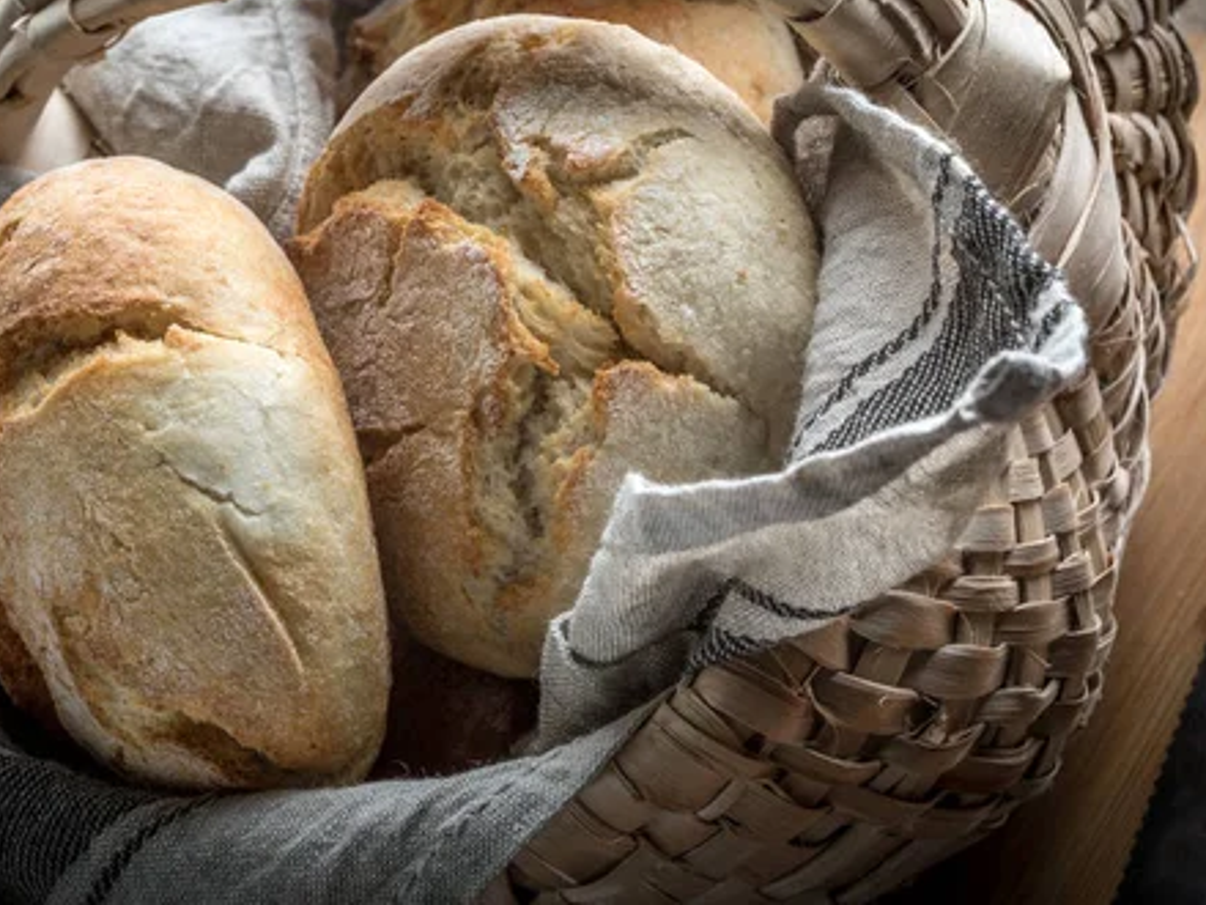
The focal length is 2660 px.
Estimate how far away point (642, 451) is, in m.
0.517
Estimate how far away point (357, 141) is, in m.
0.567
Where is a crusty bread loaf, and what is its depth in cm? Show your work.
Location: (549, 308)
Endpoints: (472, 665), (609, 28)
Size in the image = sqrt((609 - 472)**2 + (665 - 28)**2) = 652 px
Physical size ~ 13.0 cm
Distance = focal length * physical size / size in the image = 2660 * 13.0 / 652 = 53.0 cm
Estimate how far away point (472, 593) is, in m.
0.531
